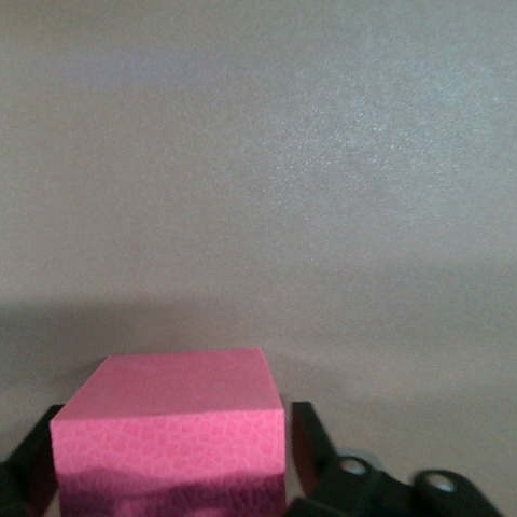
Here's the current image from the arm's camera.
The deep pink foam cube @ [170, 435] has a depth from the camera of 0.11 metres.
